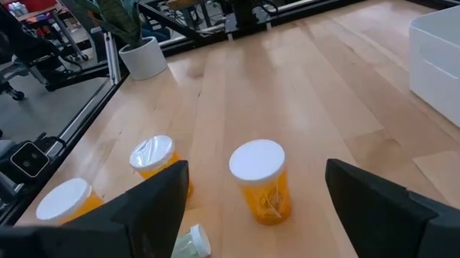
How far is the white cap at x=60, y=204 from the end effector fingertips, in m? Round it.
0.20
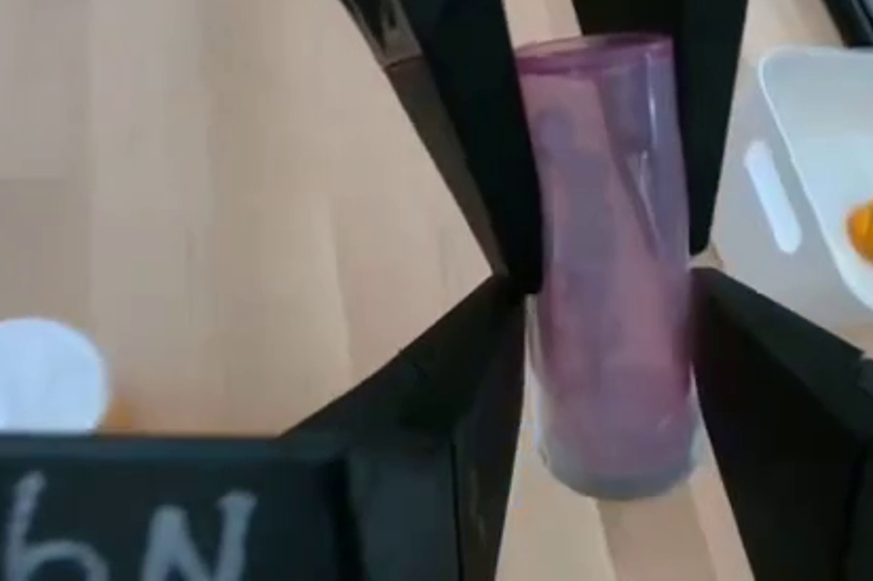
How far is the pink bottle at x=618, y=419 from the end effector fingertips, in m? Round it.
0.02
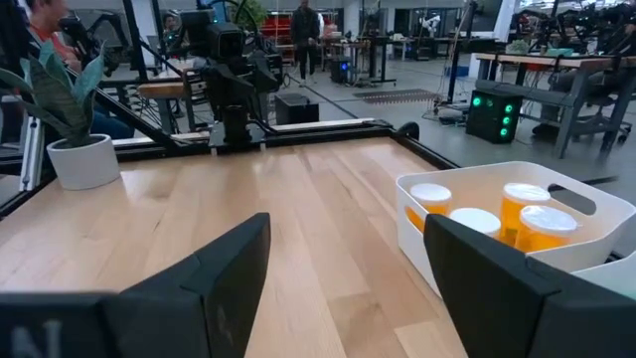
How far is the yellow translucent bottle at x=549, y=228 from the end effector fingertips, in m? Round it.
0.28
